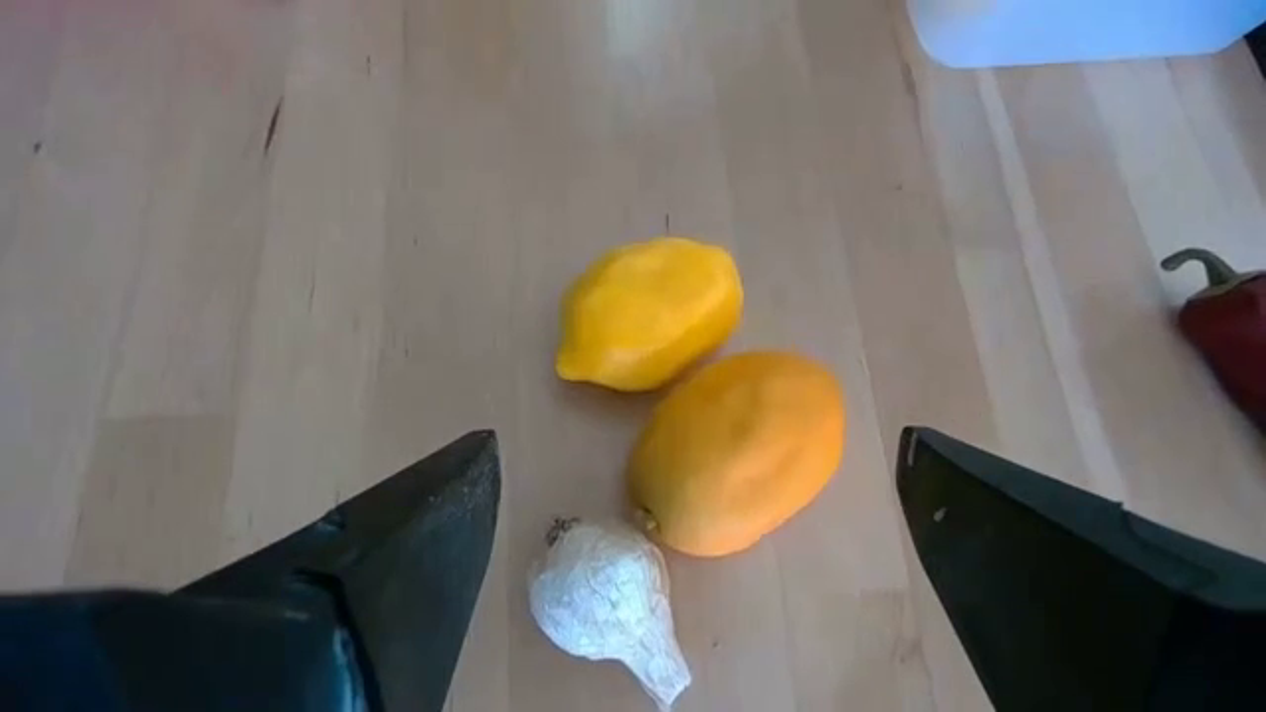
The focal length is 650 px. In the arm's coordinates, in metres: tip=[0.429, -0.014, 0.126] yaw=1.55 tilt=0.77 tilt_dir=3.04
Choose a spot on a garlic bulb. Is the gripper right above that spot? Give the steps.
Garlic bulb: pixel (608, 598)
Where the gripper would land: (643, 535)
Error right in the picture ≈ -0.011 m
Error up in the picture ≈ -0.018 m
Picture right, in the arm's axes = (cos(yaw), sin(yaw)) = (cos(1.55), sin(1.55)) = (0.021, 1.000)
Picture up, in the arm's axes = (-sin(yaw), cos(yaw)) = (-1.000, 0.021)
Move = error right × picture right + error up × picture up = -0.011 × (0.021, 1.000) + (-0.018) × (-1.000, 0.021) = (0.018, -0.011) m
Goal = tip + move = (0.429, -0.014) + (0.018, -0.011) = (0.447, -0.025) m
Distance to move = √(0.018² + (-0.011)²) = 0.021 m
Lined up (within 0.02 m)? 0.021 ≥ 0.02, so no
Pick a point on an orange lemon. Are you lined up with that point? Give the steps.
Orange lemon: pixel (736, 453)
Where the gripper would land: (643, 535)
Error right in the picture ≈ 0.025 m
Error up in the picture ≈ 0.021 m
Picture right, in the arm's axes = (cos(yaw), sin(yaw)) = (cos(1.55), sin(1.55)) = (0.021, 1.000)
Picture up, in the arm's axes = (-sin(yaw), cos(yaw)) = (-1.000, 0.021)
Move = error right × picture right + error up × picture up = 0.025 × (0.021, 1.000) + 0.021 × (-1.000, 0.021) = (-0.020, 0.025) m
Goal = tip + move = (0.429, -0.014) + (-0.020, 0.025) = (0.409, 0.011) m
Distance to move = √((-0.020)² + 0.025²) = 0.032 m
Lined up (within 0.02 m)? 0.032 ≥ 0.02, so no
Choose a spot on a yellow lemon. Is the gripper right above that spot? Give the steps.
Yellow lemon: pixel (651, 311)
Where the gripper would land: (643, 535)
Error right in the picture ≈ 0.002 m
Error up in the picture ≈ 0.068 m
Picture right, in the arm's axes = (cos(yaw), sin(yaw)) = (cos(1.55), sin(1.55)) = (0.021, 1.000)
Picture up, in the arm's axes = (-sin(yaw), cos(yaw)) = (-1.000, 0.021)
Move = error right × picture right + error up × picture up = 0.002 × (0.021, 1.000) + 0.068 × (-1.000, 0.021) = (-0.068, 0.003) m
Goal = tip + move = (0.429, -0.014) + (-0.068, 0.003) = (0.361, -0.011) m
Distance to move = √((-0.068)² + 0.003²) = 0.068 m
Lined up (within 0.02 m)? 0.068 ≥ 0.02, so no
